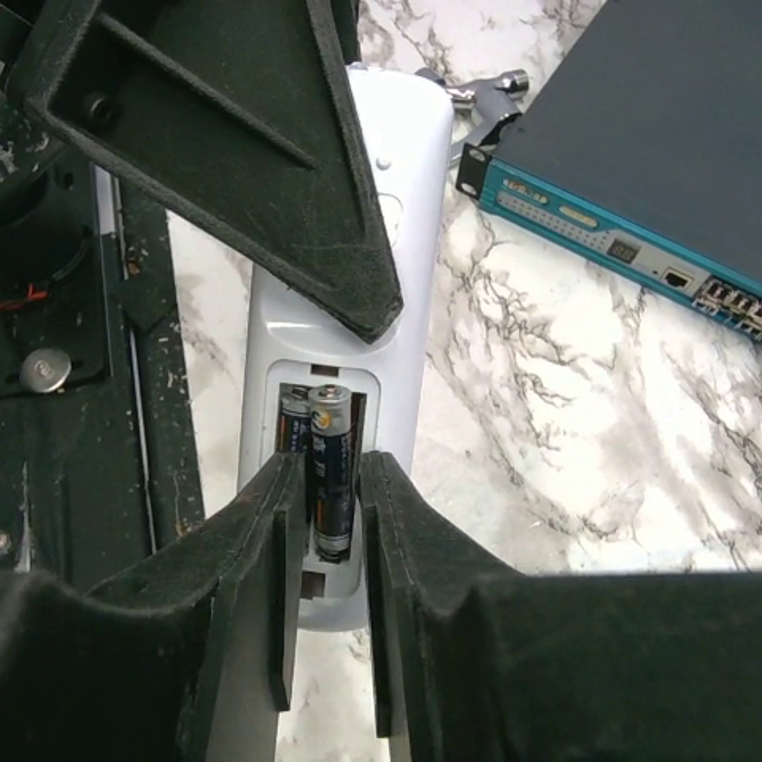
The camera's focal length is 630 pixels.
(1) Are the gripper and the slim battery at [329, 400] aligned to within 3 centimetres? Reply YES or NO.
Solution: YES
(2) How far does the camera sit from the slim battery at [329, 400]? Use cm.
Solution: approx. 14.2 centimetres
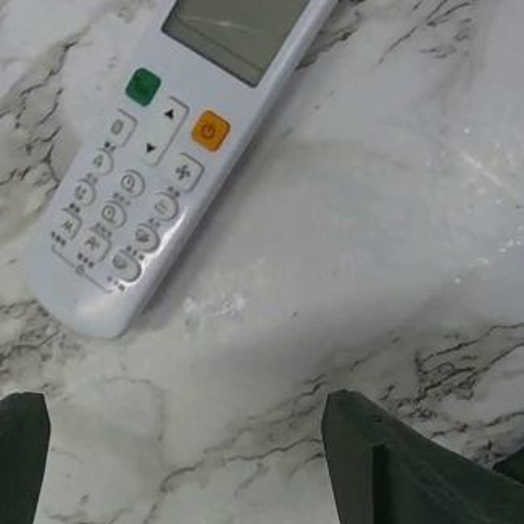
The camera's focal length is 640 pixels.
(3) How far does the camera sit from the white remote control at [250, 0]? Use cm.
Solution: approx. 18.2 centimetres
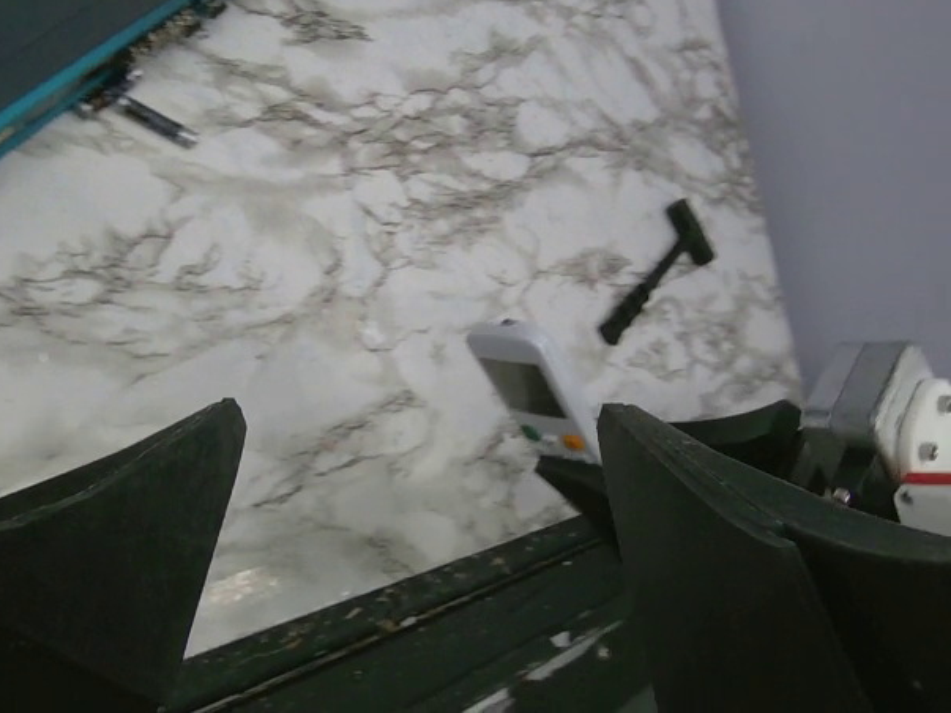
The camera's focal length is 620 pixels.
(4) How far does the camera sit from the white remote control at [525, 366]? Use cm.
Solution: approx. 28.1 centimetres
